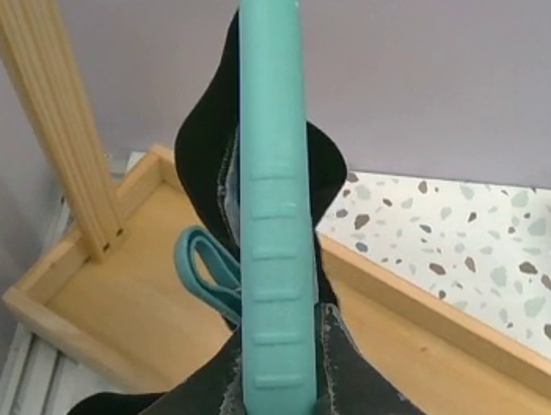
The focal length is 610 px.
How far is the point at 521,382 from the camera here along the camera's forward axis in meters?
0.623

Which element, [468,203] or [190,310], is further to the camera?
[468,203]

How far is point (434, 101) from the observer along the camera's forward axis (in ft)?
2.209

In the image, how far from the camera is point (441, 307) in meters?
0.626

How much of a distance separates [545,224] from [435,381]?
27.1 cm

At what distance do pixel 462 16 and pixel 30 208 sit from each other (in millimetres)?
507

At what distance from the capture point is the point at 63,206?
0.762 m

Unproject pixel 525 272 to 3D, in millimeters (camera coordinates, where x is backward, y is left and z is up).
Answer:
(-712, -301, -78)

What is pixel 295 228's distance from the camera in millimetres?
89

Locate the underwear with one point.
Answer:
(204,142)

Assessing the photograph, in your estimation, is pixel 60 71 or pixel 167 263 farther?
pixel 167 263

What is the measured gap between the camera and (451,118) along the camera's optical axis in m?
0.696

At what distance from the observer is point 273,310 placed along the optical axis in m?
0.087

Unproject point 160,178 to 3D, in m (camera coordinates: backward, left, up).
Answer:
(-0.741, 0.134, 0.034)

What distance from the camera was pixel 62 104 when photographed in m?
0.490

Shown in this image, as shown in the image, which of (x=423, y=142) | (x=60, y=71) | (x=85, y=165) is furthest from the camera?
(x=423, y=142)

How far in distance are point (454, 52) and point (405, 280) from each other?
242 mm

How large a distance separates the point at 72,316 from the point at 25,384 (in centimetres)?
7.8
